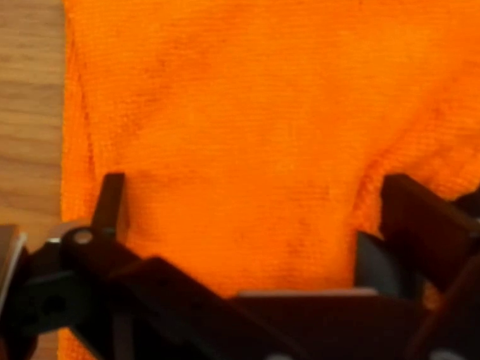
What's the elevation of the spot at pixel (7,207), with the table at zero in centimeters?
0.0 cm
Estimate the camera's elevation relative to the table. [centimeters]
16.9 cm
